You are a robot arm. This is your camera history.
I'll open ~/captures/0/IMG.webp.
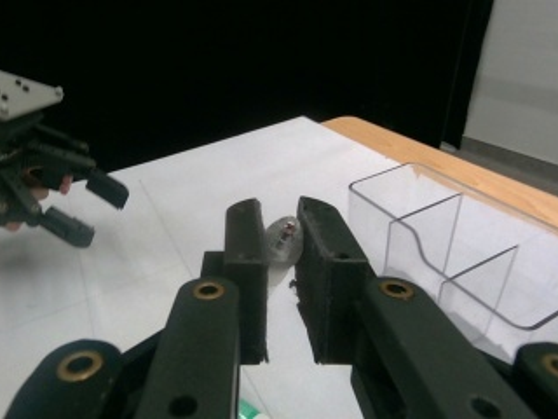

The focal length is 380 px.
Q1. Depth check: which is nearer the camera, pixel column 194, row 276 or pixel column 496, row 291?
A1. pixel column 496, row 291

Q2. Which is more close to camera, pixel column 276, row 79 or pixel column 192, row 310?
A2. pixel column 192, row 310

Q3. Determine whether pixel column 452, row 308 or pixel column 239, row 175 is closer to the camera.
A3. pixel column 452, row 308

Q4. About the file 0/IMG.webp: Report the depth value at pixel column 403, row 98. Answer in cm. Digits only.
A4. 143.3

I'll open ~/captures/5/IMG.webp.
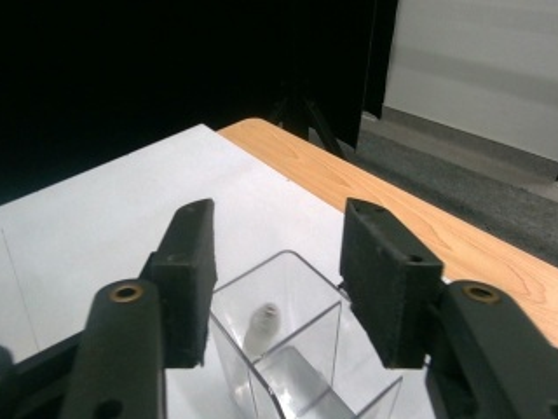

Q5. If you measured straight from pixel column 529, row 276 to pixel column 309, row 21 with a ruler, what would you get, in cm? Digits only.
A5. 117.4

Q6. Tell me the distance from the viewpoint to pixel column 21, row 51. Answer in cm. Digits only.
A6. 72.9

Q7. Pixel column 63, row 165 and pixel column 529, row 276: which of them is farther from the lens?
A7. pixel column 63, row 165

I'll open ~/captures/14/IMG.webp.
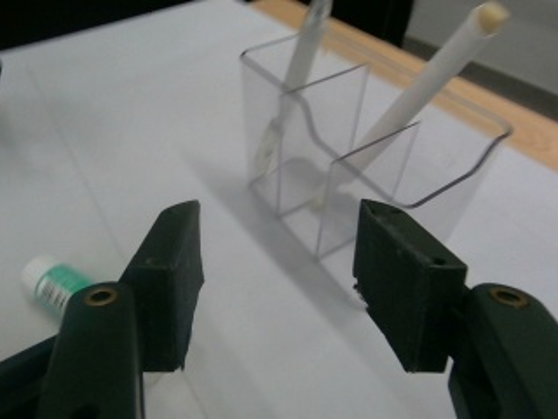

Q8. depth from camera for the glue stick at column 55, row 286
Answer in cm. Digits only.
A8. 19.2

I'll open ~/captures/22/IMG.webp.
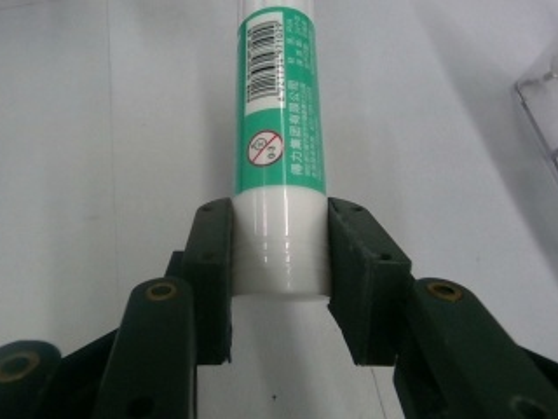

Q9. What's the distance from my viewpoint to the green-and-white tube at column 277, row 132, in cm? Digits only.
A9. 8.5

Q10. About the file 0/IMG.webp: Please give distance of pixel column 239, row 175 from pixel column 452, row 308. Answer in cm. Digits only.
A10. 33.9

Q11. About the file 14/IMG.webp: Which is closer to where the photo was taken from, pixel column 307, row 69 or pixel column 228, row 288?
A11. pixel column 307, row 69

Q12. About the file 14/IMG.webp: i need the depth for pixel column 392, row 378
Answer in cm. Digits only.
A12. 19.3

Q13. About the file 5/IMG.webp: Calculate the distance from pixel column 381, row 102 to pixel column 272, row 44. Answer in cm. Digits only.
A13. 81.0

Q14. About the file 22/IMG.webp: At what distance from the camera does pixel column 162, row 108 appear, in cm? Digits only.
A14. 18.4

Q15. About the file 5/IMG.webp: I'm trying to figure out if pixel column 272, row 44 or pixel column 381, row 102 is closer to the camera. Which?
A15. pixel column 272, row 44

